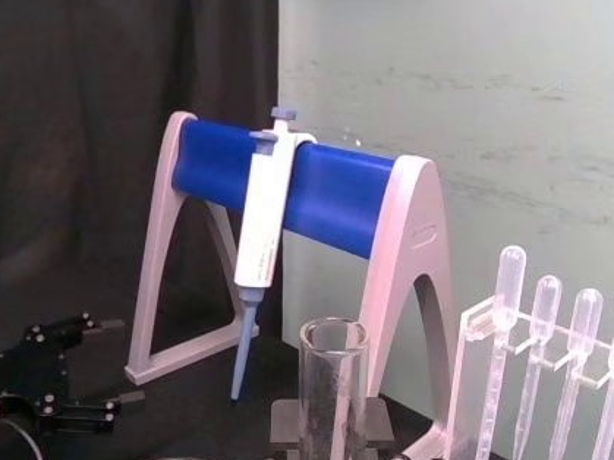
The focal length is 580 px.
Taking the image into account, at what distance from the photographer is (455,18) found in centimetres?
74.1

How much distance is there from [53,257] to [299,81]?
1.557 feet

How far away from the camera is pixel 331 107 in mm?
916

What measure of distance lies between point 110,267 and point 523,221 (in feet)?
1.91

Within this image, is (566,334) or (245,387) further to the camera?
(245,387)

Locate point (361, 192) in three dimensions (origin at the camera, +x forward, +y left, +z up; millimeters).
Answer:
(399, -37, 26)

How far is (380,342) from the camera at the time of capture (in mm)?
384

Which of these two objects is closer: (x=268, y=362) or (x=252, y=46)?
(x=268, y=362)

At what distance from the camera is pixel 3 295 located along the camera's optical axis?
0.77 metres

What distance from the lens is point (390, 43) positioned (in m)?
0.81

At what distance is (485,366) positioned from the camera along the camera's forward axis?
376 millimetres

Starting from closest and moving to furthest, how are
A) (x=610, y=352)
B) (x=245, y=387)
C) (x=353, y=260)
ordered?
(x=610, y=352), (x=245, y=387), (x=353, y=260)

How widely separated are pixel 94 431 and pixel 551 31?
62.8 centimetres

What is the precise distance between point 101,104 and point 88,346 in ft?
1.15

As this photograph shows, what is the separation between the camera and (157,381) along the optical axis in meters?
0.61

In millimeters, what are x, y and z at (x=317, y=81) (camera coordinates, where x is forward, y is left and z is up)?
(923, -16, 237)

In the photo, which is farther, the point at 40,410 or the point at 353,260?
the point at 353,260

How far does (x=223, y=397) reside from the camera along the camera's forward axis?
1.948 feet

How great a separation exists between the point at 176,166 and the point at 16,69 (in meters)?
0.34

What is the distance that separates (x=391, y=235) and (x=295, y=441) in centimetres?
24.1

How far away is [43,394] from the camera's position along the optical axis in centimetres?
40.5

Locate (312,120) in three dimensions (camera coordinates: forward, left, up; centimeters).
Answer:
(95.0, -0.9, 17.9)

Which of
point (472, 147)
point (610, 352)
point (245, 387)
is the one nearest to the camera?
point (610, 352)
